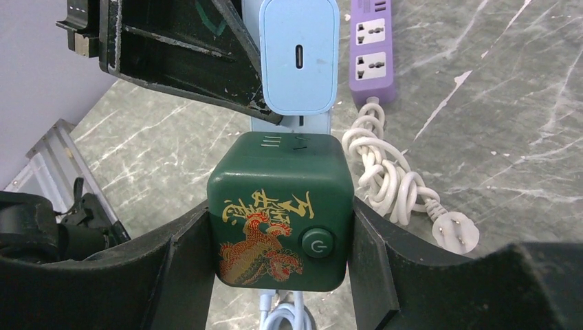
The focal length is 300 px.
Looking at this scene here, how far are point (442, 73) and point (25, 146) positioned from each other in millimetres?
709

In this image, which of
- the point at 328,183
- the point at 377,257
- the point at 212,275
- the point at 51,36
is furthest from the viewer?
the point at 51,36

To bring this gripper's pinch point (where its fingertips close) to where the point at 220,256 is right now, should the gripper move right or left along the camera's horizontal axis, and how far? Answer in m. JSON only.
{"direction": "left", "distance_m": 0.025}

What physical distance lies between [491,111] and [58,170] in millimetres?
664

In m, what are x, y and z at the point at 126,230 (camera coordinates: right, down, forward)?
(-0.244, 0.096, 0.425)

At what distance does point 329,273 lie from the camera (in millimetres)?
118

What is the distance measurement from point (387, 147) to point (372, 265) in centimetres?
21.2

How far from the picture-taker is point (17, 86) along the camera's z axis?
0.491 meters

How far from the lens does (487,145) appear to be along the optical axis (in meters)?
0.295

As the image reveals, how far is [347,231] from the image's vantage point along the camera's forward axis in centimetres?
11.5

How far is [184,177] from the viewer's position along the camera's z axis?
42.0 cm

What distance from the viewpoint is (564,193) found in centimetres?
26.0

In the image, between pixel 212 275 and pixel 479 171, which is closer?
pixel 212 275

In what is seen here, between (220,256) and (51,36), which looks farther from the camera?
(51,36)

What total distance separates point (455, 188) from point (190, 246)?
272 millimetres

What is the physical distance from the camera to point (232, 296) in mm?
335

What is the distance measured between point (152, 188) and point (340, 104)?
0.293m

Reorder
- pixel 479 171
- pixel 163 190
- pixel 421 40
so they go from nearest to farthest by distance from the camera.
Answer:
pixel 479 171 → pixel 421 40 → pixel 163 190

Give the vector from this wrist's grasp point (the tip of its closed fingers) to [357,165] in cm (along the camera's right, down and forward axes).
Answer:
(7.4, -1.7, 18.6)

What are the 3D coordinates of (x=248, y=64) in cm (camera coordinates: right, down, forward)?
(-2.3, -4.7, 14.2)

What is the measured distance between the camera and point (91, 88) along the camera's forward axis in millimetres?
568

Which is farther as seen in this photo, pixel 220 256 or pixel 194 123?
pixel 194 123

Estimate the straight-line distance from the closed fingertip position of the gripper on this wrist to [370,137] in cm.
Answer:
17.8

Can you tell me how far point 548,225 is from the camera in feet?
0.840

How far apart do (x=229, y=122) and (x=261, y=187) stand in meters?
0.333

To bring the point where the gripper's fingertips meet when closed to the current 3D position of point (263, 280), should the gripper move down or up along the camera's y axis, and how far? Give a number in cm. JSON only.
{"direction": "down", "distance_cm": 2.9}

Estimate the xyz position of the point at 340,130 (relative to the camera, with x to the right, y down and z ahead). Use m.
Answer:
(0.053, -0.040, 0.359)
